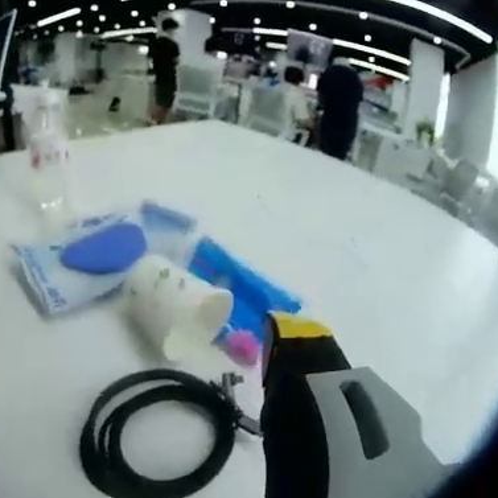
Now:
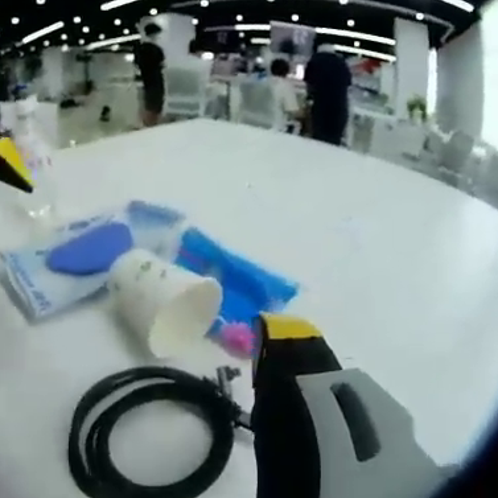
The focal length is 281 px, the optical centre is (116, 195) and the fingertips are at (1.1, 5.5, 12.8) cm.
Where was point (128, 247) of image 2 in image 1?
[143, 251]
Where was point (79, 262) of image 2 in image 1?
[94, 260]
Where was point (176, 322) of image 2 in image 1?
[189, 330]
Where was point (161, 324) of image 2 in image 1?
[176, 331]
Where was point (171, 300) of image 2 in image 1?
[187, 310]
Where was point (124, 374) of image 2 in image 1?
[137, 375]
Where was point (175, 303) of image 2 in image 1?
[190, 313]
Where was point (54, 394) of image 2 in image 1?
[67, 392]
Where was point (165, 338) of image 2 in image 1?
[178, 344]
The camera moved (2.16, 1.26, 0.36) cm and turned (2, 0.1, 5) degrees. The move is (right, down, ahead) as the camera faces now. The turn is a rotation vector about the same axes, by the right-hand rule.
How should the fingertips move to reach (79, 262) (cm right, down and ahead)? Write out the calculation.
Same point in image 1: (94, 260)
Lens distortion: small
Without the rotation = (94, 260) rotated by (-2, -0.1, -5) degrees = (100, 272)
Shift in x = 100 - 79 = 21 px
Pixels from centre = 100 - 116 = -16 px
Depth = (focal length × move right - pixels from centre × move ahead) / shift = (281 × 2.16 - (-16) × 0.36) / 21 = (606.96 - (-5.76)) / 21 = 612.72 / 21 = 29.2 cm
Right of the camera = (x - centre x) × depth / focal length = (79 - 116) × 29.2 / 281 = -3.8 cm
Down from the camera = (y - centre y) × depth / focal length = (262 - 195) × 29.2 / 281 = 7.0 cm
Offset = (right, down, depth) - fingertips = (-3.8, 7.0, 29.2) - (1.1, 5.5, 12.8) = (-4.9, 1.5, 16.4) cm
Would closing now pinch that exact spot? no
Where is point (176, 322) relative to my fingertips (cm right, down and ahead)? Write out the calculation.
Same point in image 1: (189, 330)
Lens distortion: too large to triangulate
Depth by eye ≈ 18.6 cm
Right of the camera ≈ 4.3 cm
Down from the camera ≈ 9.3 cm
Offset = (right, down, depth) - fingertips = (4.3, 9.3, 18.6) - (1.1, 5.5, 12.8) = (3.2, 3.8, 5.8) cm
Would closing now pinch that exact spot? no
